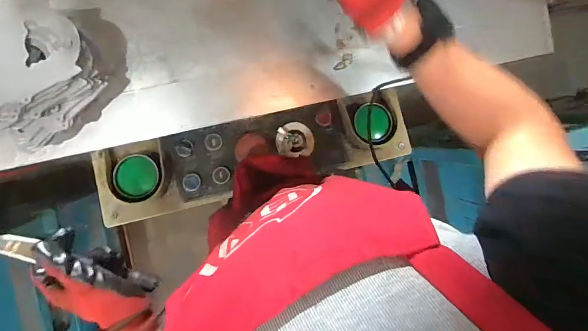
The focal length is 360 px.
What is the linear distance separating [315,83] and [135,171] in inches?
13.21

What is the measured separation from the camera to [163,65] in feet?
1.742

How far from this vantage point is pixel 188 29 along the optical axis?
0.539 meters

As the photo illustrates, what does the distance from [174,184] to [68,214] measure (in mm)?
545

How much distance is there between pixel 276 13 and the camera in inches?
21.94

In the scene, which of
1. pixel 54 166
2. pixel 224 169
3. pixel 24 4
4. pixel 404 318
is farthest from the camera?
pixel 54 166

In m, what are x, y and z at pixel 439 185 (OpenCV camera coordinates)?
(0.361, 0.048, 0.913)

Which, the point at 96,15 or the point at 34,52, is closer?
the point at 34,52

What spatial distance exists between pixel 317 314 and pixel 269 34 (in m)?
0.448

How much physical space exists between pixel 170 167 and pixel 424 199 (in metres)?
0.647

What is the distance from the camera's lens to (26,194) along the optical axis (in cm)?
114.0

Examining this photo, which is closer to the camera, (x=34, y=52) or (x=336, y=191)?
(x=336, y=191)

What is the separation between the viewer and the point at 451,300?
0.214 m

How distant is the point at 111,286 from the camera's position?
410 millimetres

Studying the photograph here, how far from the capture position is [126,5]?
0.508 m

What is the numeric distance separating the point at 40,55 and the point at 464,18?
64.8 cm

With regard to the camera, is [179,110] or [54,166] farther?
[54,166]

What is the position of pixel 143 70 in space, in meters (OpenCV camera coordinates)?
(-0.224, -0.141, 0.526)

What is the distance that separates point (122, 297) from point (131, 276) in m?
0.026

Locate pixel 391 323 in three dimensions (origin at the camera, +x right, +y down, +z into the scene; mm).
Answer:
(56, 90, 215)

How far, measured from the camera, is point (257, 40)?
1.841ft

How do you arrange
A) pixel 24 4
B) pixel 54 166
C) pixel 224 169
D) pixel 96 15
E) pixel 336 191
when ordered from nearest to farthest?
1. pixel 336 191
2. pixel 24 4
3. pixel 96 15
4. pixel 224 169
5. pixel 54 166

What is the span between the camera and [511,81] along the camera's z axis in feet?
1.165
